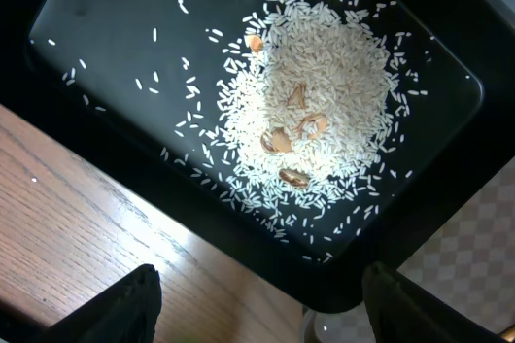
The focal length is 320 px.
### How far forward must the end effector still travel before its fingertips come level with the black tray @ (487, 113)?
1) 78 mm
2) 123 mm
2

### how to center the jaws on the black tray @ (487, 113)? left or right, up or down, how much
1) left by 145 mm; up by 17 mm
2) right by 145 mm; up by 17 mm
2

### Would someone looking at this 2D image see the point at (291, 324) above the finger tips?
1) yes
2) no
2

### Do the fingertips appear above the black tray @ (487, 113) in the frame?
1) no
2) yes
1

